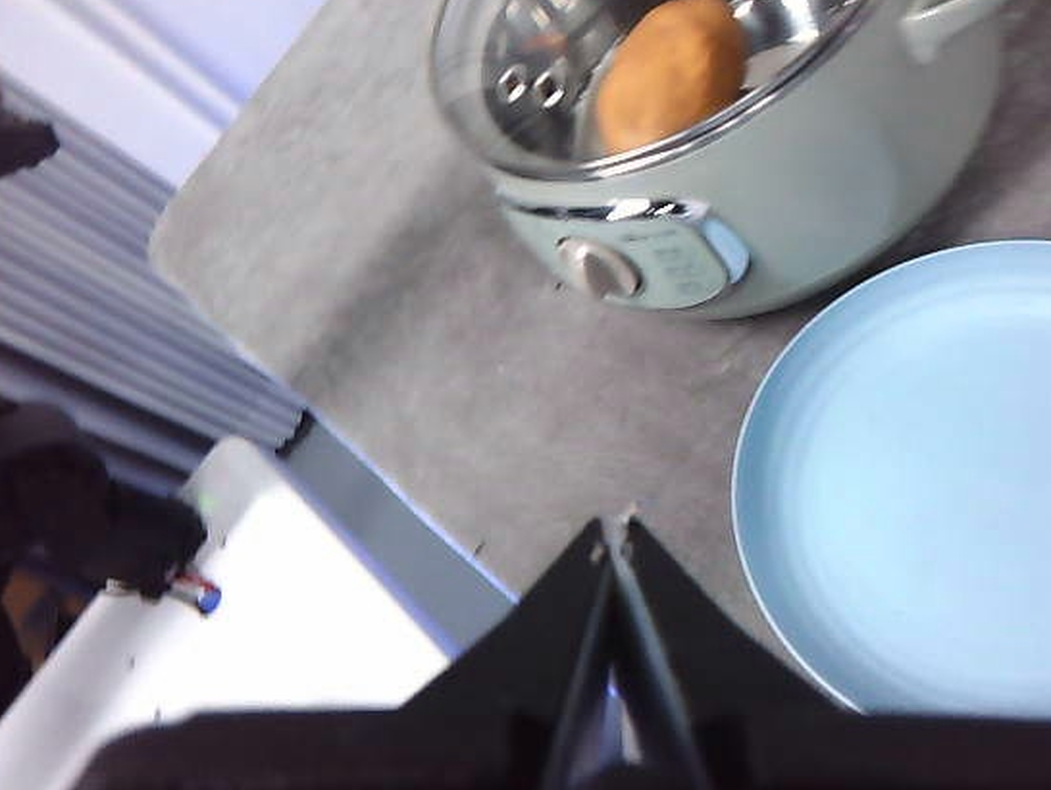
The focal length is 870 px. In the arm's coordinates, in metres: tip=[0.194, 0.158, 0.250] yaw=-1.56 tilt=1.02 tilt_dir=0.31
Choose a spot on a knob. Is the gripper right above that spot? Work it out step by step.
Knob: at (601, 270)
Where the gripper would land: (900, 776)
Error right in the picture ~ -0.076 m
Error up in the picture ~ 0.193 m
Picture right, in the arm's axes = (cos(yaw), sin(yaw)) = (cos(-1.56), sin(-1.56)) = (0.011, -1.000)
Picture up, in the arm's axes = (-sin(yaw), cos(yaw)) = (1.000, 0.011)
Move = error right * picture right + error up * picture up = -0.076 * (0.011, -1.000) + 0.193 * (1.000, 0.011) = (0.192, 0.078) m
Target = tip + move = (0.194, 0.158) + (0.192, 0.078) = (0.386, 0.236) m
Length of the move = sqrt(0.192**2 + 0.078**2) = 0.207 m
Lined up (within 0.02 m)? 0.207 >= 0.02, so no
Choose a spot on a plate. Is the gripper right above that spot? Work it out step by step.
Plate: at (973, 486)
Where the gripper would land: (900, 776)
Error right in the picture ~ 0.048 m
Error up in the picture ~ 0.100 m
Picture right, in the arm's axes = (cos(yaw), sin(yaw)) = (cos(-1.56), sin(-1.56)) = (0.011, -1.000)
Picture up, in the arm's axes = (-sin(yaw), cos(yaw)) = (1.000, 0.011)
Move = error right * picture right + error up * picture up = 0.048 * (0.011, -1.000) + 0.100 * (1.000, 0.011) = (0.101, -0.047) m
Target = tip + move = (0.194, 0.158) + (0.101, -0.047) = (0.295, 0.111) m
Length of the move = sqrt(0.101**2 + (-0.047)**2) = 0.111 m
Lined up (within 0.02 m)? 0.111 >= 0.02, so no
